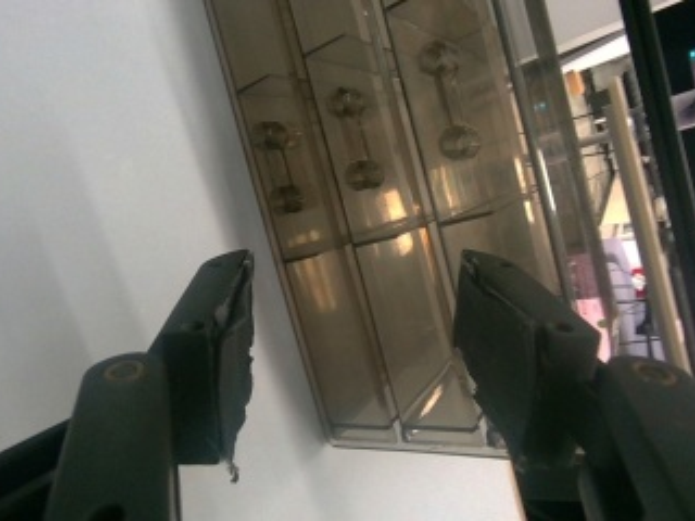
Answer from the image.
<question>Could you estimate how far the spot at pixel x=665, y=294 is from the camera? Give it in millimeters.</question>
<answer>The distance from the camera to the spot at pixel x=665, y=294 is 1200 millimeters.</answer>
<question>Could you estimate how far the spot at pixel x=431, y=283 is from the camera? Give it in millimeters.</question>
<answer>The distance from the camera to the spot at pixel x=431, y=283 is 163 millimeters.</answer>
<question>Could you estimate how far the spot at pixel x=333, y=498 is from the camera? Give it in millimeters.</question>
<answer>The distance from the camera to the spot at pixel x=333, y=498 is 203 millimeters.</answer>
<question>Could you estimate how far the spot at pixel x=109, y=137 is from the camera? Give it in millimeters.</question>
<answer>The distance from the camera to the spot at pixel x=109, y=137 is 144 millimeters.</answer>
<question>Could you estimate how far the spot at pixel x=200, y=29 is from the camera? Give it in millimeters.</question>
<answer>The distance from the camera to the spot at pixel x=200, y=29 is 184 millimeters.</answer>
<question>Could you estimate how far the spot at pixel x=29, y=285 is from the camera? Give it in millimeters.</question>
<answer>The distance from the camera to the spot at pixel x=29, y=285 is 119 millimeters.</answer>
